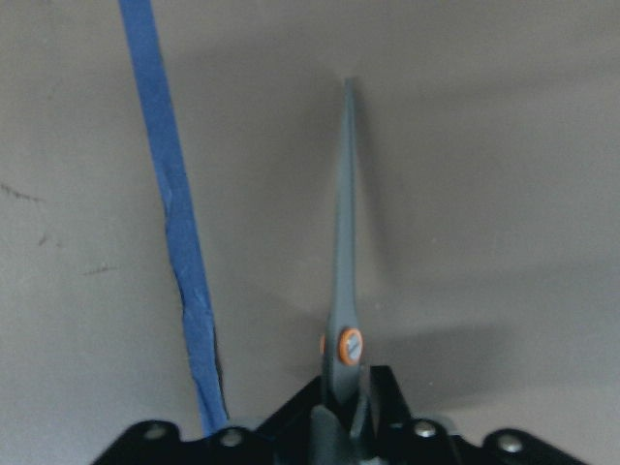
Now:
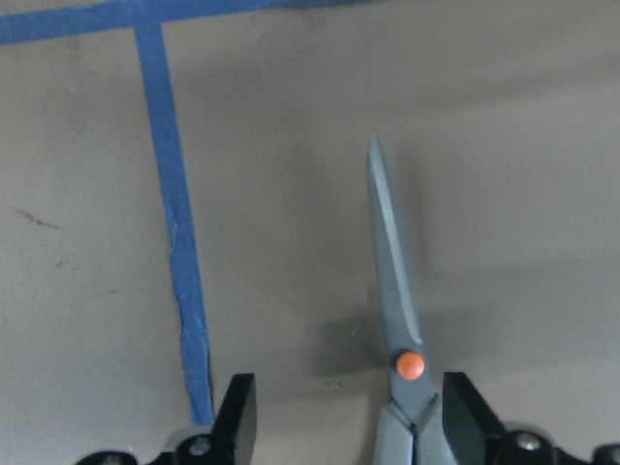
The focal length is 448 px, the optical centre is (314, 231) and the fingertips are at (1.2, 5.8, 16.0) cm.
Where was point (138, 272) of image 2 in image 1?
[130, 246]
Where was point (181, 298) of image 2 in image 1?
[181, 274]
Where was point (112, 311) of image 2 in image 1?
[105, 291]
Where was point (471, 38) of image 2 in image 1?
out of view
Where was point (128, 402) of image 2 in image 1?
[128, 392]
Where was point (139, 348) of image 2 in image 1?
[136, 331]
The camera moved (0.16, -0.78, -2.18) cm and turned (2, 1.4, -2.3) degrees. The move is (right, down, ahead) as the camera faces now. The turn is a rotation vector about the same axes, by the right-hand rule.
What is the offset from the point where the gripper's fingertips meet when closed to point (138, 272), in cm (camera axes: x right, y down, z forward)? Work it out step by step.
Match in image 1: (130, 246)
Lens distortion: small
Without the rotation = (130, 246) rotated by (-2, -1.4, 2.3) degrees = (116, 254)
Shift in x = 116 - 138 = -22 px
Pixels from centre = 116 - 314 = -198 px
Depth = (focal length · move right - pixels from centre · move ahead) / shift = (448 · 0.16 - (-198) · (-2.18)) / (-22) = (71.68 - 431.64) / (-22) = -359.96 / (-22) = 16.4 cm
Right of the camera = (x - centre x) · depth / focal length = (138 - 314) · 16.4 / 448 = -6.4 cm
Down from the camera = (y - centre y) · depth / focal length = (272 - 231) · 16.4 / 448 = 1.5 cm
From the fingertips = (right, down, depth) - fingertips = (-6.4, 1.5, 16.4) - (1.2, 5.8, 16.0) = (-7.6, -4.3, 0.4) cm
Would the fingertips close on that exact spot? no
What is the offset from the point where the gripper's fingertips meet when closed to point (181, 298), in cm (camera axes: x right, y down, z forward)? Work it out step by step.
Match in image 1: (181, 274)
Lens distortion: small
Without the rotation = (181, 274) rotated by (-2, -1.4, 2.3) degrees = (167, 285)
Shift in x = 167 - 181 = -14 px
Pixels from centre = 167 - 314 = -147 px
Depth = (focal length · move right - pixels from centre · move ahead) / shift = (448 · 0.16 - (-147) · (-2.18)) / (-14) = (71.68 - 320.46) / (-14) = -248.78 / (-14) = 17.8 cm
Right of the camera = (x - centre x) · depth / focal length = (181 - 314) · 17.8 / 448 = -5.3 cm
Down from the camera = (y - centre y) · depth / focal length = (298 - 231) · 17.8 / 448 = 2.7 cm
From the fingertips = (right, down, depth) - fingertips = (-5.3, 2.7, 17.8) - (1.2, 5.8, 16.0) = (-6.5, -3.1, 1.8) cm
Would the fingertips close on that exact spot? no
